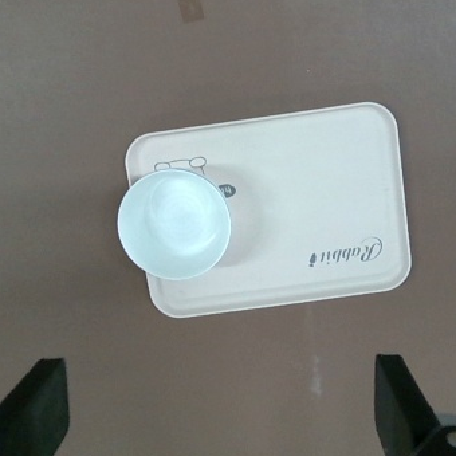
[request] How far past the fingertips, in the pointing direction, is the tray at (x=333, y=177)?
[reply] The tray lies ahead of the gripper tips, along the gripper axis, by 16.9in.
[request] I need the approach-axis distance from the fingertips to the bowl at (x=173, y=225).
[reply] The approach depth from the fingertips to the bowl is about 16.5in.
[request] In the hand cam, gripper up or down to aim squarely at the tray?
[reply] For pointing at the tray, the required shift in the wrist image is up.
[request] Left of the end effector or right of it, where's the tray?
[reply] Relative to my fingers, the tray is on my right.
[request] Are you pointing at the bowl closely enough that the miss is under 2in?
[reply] No.
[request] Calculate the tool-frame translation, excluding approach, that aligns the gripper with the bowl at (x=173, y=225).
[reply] To center the bowl at (x=173, y=225) on the tool axis, the gripper moves 3.3in left and 1.5in down.
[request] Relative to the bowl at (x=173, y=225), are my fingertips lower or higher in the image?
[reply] In the image, the fingertips appear lower than the bowl at (x=173, y=225).
